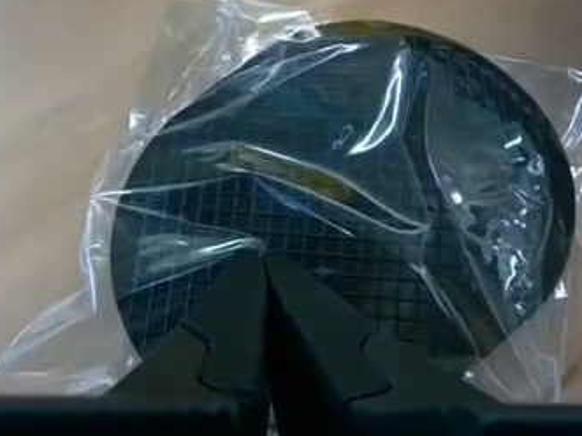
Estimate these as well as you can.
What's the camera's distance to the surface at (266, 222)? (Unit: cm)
10.8 cm.

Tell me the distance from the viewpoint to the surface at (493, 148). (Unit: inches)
4.5 in.

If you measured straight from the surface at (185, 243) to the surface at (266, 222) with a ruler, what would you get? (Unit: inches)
0.6 in.

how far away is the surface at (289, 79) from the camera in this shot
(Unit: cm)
11.4 cm.

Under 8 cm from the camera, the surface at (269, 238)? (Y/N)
N.

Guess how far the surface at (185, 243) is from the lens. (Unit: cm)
10.5 cm.

